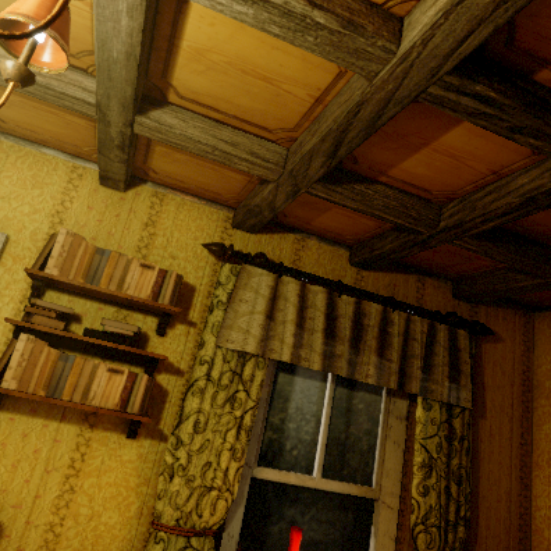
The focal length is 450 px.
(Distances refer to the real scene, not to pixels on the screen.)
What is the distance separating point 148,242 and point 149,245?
0.02m

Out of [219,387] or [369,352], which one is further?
[369,352]

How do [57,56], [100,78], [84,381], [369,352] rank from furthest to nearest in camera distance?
[369,352] → [84,381] → [100,78] → [57,56]

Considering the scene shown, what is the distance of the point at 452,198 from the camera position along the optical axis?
2167 mm

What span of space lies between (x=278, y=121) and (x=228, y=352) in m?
1.29

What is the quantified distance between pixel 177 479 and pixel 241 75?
6.28 ft

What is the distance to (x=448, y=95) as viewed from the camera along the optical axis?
52.7 inches

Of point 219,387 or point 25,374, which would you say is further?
point 219,387

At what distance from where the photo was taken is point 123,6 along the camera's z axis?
3.94 feet

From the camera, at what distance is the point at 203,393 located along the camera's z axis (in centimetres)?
240

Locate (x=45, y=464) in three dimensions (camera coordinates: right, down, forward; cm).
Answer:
(-115, 93, 224)

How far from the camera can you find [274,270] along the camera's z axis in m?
2.69

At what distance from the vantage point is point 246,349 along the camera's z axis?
2.43 m

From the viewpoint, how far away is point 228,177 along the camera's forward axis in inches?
94.9

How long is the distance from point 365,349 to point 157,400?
1240 millimetres

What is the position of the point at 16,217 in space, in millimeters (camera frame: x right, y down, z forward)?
(-1427, -322, 2359)

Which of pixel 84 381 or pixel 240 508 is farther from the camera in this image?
pixel 240 508

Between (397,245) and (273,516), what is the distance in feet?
5.58

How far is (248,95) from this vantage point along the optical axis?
1.69 m

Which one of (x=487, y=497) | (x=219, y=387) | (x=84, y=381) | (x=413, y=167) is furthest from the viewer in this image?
(x=487, y=497)

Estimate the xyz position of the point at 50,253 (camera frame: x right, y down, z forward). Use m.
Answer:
(-1.17, -0.12, 2.25)

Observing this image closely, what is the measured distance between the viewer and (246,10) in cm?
116

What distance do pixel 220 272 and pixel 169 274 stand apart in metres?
0.33
